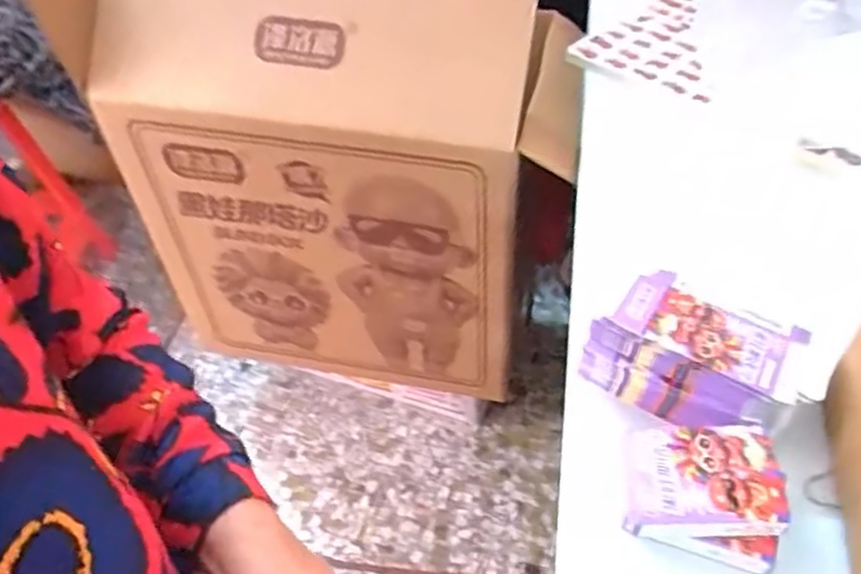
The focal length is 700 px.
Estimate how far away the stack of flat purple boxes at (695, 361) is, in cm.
48.9
